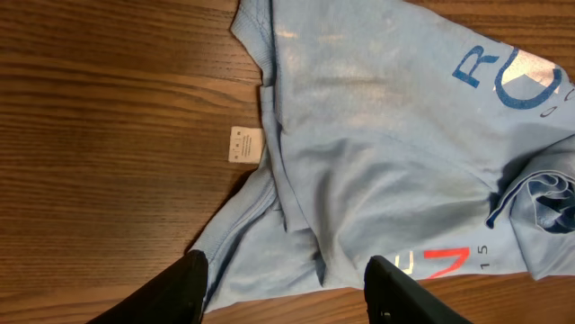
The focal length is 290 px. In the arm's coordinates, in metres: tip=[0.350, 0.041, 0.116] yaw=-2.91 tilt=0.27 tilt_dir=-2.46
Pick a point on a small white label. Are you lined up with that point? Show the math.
Small white label: pixel (246, 138)
Where the gripper would land: (246, 153)
Offset right in the picture ≈ 0.001 m
Offset up in the picture ≈ 0.011 m
Picture right, in the arm's axes = (cos(yaw), sin(yaw)) = (cos(-2.91), sin(-2.91)) = (-0.973, -0.230)
Picture up, in the arm's axes = (-sin(yaw), cos(yaw)) = (0.230, -0.973)
Move = offset right · picture right + offset up · picture up = 0.001 · (-0.973, -0.230) + 0.011 · (0.230, -0.973) = (0.002, -0.011) m
Target = tip + move = (0.350, 0.041) + (0.002, -0.011) = (0.352, 0.030) m
Length of the move = √(0.002² + (-0.011)²) = 0.011 m
Lined up (within 0.02 m)? 0.011 < 0.02, so yes
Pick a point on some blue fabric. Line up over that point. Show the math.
Blue fabric: pixel (416, 171)
Where the gripper would land: (246, 153)
Offset right in the picture ≈ 0.144 m
Offset up in the picture ≈ -0.027 m
Picture right, in the arm's axes = (cos(yaw), sin(yaw)) = (cos(-2.91), sin(-2.91)) = (-0.973, -0.230)
Picture up, in the arm's axes = (-sin(yaw), cos(yaw)) = (0.230, -0.973)
Move = offset right · picture right + offset up · picture up = 0.144 · (-0.973, -0.230) + (-0.027) · (0.230, -0.973) = (-0.146, -0.007) m
Target = tip + move = (0.350, 0.041) + (-0.146, -0.007) = (0.204, 0.034) m
Length of the move = √((-0.146)² + (-0.007)²) = 0.146 m
Lined up before moving (within 0.02 m)? 0.146 ≥ 0.02, so no
